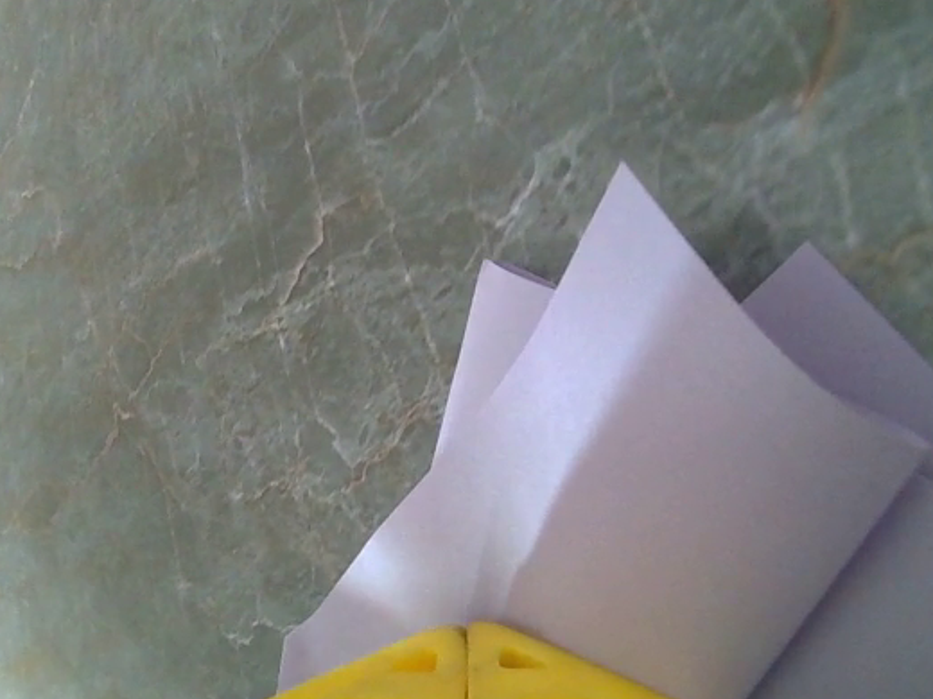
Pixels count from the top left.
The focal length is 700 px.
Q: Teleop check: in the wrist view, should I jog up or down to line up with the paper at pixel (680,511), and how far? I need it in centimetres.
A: 3.2 centimetres up in the tool frame.
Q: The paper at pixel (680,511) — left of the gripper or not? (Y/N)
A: N.
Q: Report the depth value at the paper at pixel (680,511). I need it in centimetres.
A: I'd say 6.9 centimetres.
